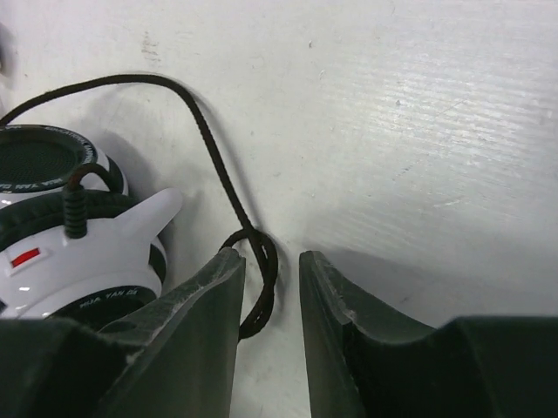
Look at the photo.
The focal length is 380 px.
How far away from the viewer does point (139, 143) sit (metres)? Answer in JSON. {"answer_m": 0.228}
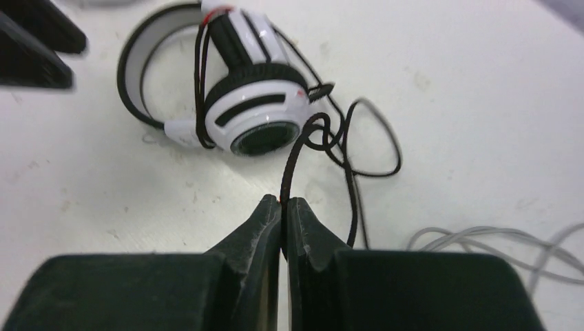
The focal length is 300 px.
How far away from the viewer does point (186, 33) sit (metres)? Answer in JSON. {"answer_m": 0.364}
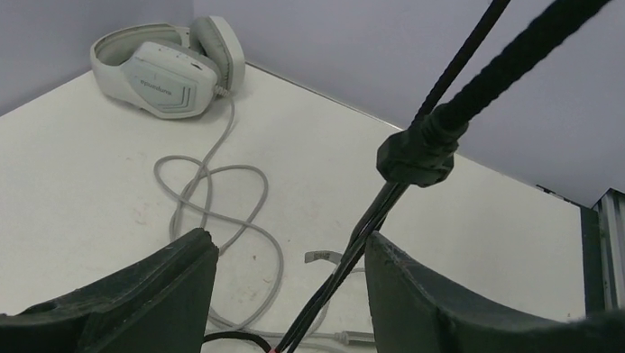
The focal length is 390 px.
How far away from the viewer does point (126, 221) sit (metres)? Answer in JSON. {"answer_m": 0.393}
